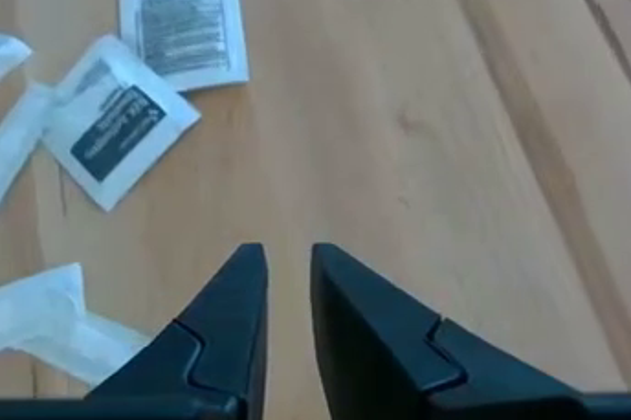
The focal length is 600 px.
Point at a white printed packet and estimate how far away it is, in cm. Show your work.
Pixel: (182, 30)
Endpoints: (126, 40), (240, 22)
Size in pixels = sqrt((240 - 126)^2 + (40 - 22)^2) = 115 px
Actual size ≈ 4.8 cm
Depth = focal length * actual size / size in pixels = 600 * 4.8 / 115 = 25.0 cm
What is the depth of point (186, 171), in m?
0.224
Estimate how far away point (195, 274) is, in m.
0.210
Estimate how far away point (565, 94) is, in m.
0.209
